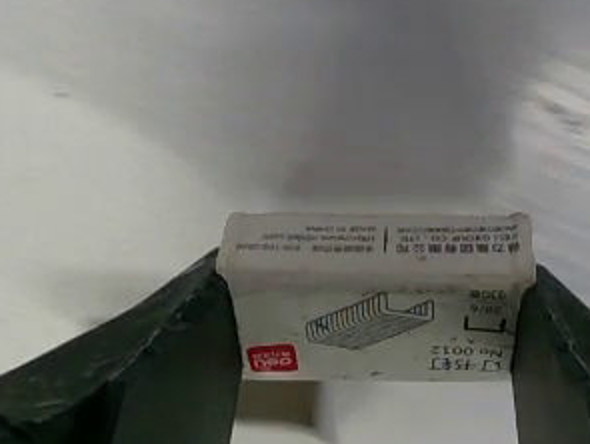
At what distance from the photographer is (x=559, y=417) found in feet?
0.309

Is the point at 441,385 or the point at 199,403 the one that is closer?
the point at 199,403

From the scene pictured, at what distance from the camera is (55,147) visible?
16.5 centimetres

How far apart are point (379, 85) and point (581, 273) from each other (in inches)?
2.64

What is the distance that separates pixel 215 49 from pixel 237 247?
0.122ft

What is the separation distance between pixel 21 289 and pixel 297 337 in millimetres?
83

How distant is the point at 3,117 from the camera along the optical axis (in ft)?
0.530

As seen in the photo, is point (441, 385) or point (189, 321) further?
point (441, 385)

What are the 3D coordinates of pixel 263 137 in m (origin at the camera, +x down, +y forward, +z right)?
(-0.017, 0.158, -0.006)

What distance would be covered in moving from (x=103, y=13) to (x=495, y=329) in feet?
0.291

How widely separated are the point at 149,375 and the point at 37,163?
85mm

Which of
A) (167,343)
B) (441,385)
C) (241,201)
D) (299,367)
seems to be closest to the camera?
(167,343)

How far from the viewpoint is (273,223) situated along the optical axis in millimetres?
140

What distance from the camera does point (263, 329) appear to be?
14.1 cm

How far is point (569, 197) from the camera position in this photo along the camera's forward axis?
0.523 ft

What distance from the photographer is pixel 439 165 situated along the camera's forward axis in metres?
0.158

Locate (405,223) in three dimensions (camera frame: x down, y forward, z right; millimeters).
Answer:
(0, 136, 19)

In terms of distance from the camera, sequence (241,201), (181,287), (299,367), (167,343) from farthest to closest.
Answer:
1. (241,201)
2. (299,367)
3. (181,287)
4. (167,343)

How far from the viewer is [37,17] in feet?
0.479

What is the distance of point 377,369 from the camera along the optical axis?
0.144 meters

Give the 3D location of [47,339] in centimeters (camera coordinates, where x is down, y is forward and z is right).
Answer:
(2.8, 20.5, -6.0)

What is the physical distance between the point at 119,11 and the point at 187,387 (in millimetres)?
70

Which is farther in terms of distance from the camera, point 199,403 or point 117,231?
point 117,231
